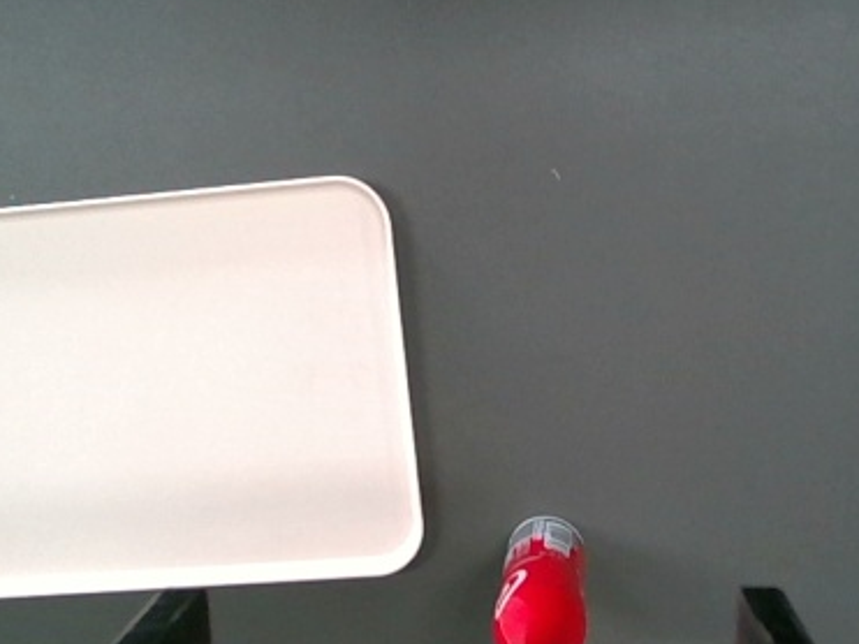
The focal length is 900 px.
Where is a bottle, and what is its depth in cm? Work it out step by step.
Position in the image: (542, 608)
Edges: (494, 625), (584, 625)
Apparent span = 584 - 494 = 90 px
Real span: about 4.9 cm
Depth = focal length * real span / apparent span = 900 * 4.9 / 90 = 49.0 cm
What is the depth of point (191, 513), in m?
0.612
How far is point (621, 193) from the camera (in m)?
0.579
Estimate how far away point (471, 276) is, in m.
0.588
